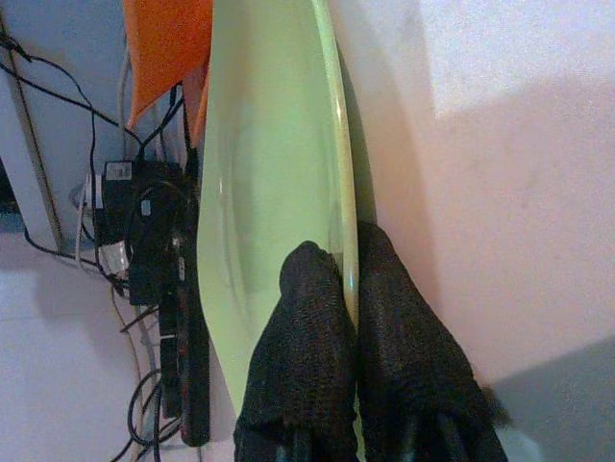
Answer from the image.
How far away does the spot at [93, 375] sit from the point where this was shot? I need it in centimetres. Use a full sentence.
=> The estimated depth of the spot at [93, 375] from the camera is 59.3 centimetres.
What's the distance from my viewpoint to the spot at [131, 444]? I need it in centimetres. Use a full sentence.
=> As far as I can tell, the spot at [131, 444] is 53.5 centimetres from the camera.
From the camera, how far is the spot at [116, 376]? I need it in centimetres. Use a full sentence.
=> Relative to the camera, the spot at [116, 376] sits at a depth of 59.8 centimetres.
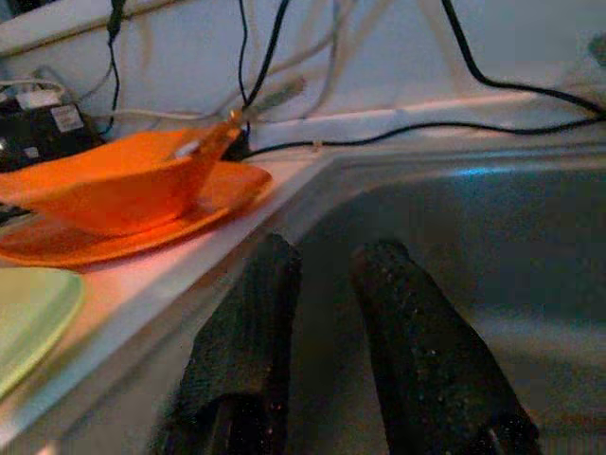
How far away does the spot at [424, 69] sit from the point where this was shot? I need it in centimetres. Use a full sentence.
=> The estimated depth of the spot at [424, 69] from the camera is 38.8 centimetres.
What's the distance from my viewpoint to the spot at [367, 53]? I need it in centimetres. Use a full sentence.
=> As far as I can tell, the spot at [367, 53] is 40.1 centimetres from the camera.
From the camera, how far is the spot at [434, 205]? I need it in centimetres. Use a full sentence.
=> Relative to the camera, the spot at [434, 205] sits at a depth of 34.0 centimetres.
